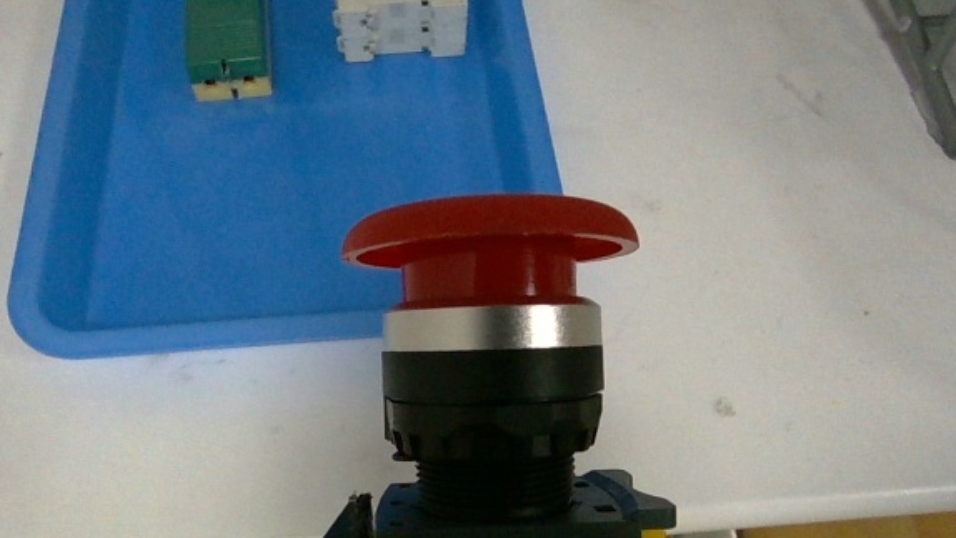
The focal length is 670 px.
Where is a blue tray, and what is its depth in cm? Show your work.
Pixel: (184, 227)
Edges: (35, 157), (553, 157)
Apparent size = 553 − 35 = 518 px
Real size ≈ 26.1 cm
Depth = focal length × real size ÷ apparent size = 670 × 26.1 ÷ 518 = 33.8 cm
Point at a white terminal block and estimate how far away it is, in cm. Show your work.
Pixel: (398, 5)
Edges: (335, 9), (467, 9)
Apparent size = 467 − 335 = 132 px
Real size ≈ 7.5 cm
Depth = focal length × real size ÷ apparent size = 670 × 7.5 ÷ 132 = 38.1 cm
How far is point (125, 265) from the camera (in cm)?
34.6
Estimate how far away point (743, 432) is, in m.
0.31
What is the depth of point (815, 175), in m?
0.37
